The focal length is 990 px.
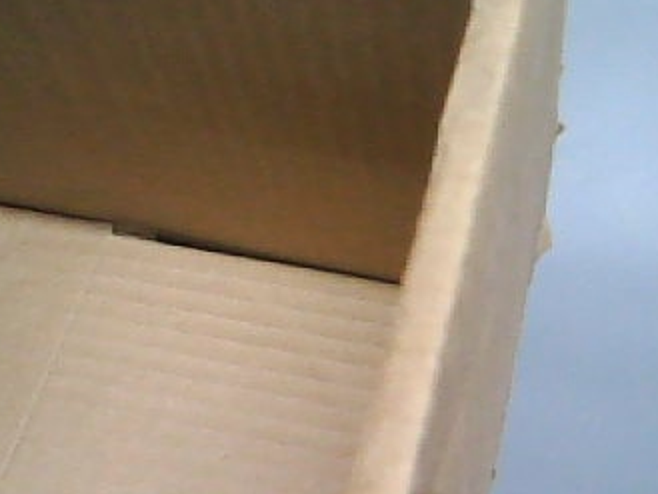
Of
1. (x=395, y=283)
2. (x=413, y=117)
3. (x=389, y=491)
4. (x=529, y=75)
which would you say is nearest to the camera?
(x=389, y=491)

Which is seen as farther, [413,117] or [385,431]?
[413,117]

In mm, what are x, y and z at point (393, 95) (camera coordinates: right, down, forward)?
(17, -39, 258)

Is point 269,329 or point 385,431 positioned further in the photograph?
point 269,329

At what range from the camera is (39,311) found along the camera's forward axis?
345 millimetres

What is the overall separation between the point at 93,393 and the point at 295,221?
87mm

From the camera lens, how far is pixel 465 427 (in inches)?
5.36

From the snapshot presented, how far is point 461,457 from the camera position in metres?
0.135

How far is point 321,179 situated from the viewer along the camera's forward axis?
0.980ft

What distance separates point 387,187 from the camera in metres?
0.292

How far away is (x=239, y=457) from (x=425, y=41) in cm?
14.4

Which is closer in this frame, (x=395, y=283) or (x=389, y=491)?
(x=389, y=491)

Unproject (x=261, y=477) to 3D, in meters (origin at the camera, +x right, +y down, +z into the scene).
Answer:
(-0.021, 0.072, 0.304)

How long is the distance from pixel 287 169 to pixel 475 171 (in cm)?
18.7

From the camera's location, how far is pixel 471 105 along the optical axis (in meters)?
0.120

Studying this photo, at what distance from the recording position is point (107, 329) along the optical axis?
33.9 cm

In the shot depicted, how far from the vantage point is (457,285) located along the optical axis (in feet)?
0.367

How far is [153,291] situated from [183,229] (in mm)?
24

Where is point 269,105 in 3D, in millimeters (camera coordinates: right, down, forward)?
(-17, -39, 278)

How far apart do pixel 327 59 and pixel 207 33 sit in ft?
0.104

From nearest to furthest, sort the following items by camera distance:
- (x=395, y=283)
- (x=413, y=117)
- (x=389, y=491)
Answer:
(x=389, y=491), (x=413, y=117), (x=395, y=283)

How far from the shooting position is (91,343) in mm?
336

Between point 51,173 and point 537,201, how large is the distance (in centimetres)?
18.3
